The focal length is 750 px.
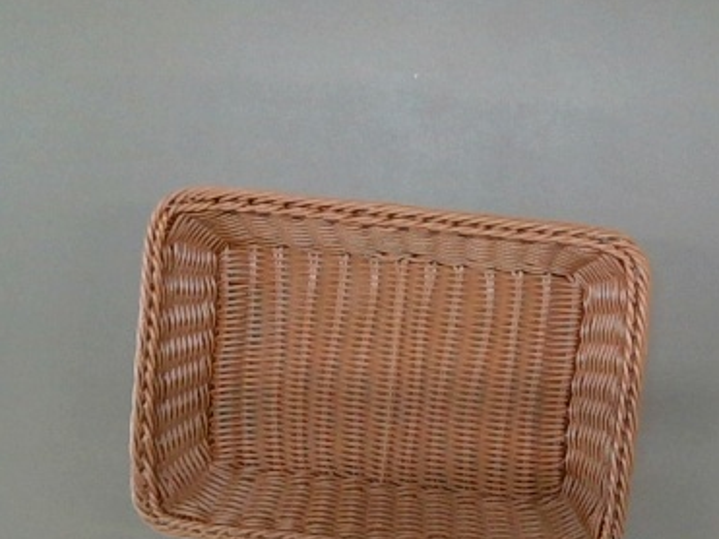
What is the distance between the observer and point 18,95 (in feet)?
1.985

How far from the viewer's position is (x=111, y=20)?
1.947ft

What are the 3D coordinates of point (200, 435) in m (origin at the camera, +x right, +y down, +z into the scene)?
(-0.119, 0.126, 0.583)

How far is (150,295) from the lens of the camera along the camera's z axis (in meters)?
0.504

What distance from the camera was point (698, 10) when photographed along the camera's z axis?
1.768 ft

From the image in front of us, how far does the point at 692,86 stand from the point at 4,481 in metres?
0.622

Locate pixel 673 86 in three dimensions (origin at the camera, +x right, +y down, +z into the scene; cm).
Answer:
(23.6, -13.8, 54.4)

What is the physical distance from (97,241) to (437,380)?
284 millimetres

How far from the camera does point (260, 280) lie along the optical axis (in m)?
0.579

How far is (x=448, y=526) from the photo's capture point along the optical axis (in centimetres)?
53.5

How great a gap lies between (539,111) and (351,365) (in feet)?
0.789

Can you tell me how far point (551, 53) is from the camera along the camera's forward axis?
1.819 feet

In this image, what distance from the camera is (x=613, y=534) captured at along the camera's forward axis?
0.489 meters

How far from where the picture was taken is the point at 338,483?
1.912 ft

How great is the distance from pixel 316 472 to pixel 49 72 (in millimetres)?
370

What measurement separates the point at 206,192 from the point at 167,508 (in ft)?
0.710

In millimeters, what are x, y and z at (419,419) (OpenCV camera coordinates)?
(47, 116, 580)

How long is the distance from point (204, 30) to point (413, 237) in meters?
0.230
